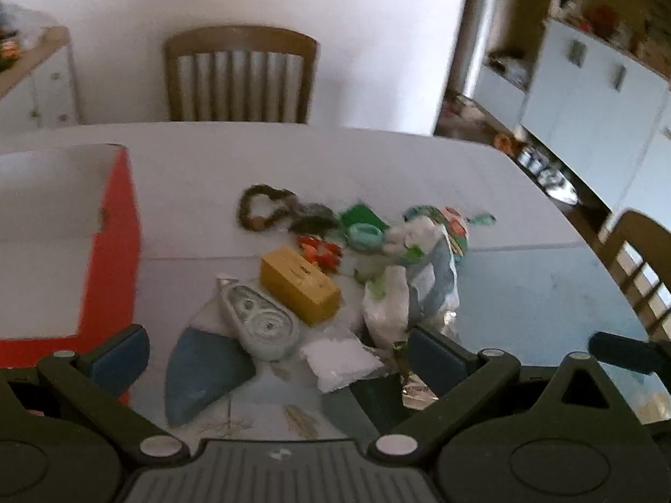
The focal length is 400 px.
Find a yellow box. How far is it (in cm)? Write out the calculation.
Position in the image: (290, 279)
Edge pixels: (265, 255), (333, 314)
Apparent size = sqrt((333 - 265)**2 + (314 - 255)**2) = 90 px
Actual size ~ 7.9 cm
Depth = focal length * actual size / apparent size = 400 * 7.9 / 90 = 35.1 cm
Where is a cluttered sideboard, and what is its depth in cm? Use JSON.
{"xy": [568, 59], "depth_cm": 175.6}
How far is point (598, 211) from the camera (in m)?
1.810
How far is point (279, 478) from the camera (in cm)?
5.2
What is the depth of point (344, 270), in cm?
39.3
